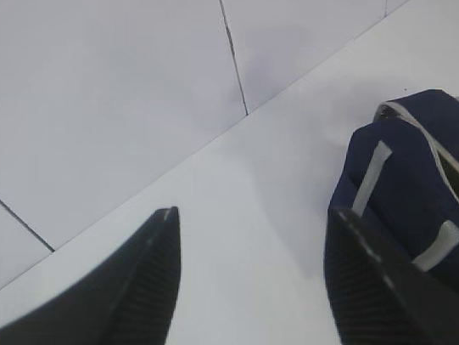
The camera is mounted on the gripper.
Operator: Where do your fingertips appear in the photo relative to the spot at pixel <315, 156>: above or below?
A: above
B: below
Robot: B
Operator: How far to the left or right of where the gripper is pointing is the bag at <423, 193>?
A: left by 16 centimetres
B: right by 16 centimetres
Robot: B
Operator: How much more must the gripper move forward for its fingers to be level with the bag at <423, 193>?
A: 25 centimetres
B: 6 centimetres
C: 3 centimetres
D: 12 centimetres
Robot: A
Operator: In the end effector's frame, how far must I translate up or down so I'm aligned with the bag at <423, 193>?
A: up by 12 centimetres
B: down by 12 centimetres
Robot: B
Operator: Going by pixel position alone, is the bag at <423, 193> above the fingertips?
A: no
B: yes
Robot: B
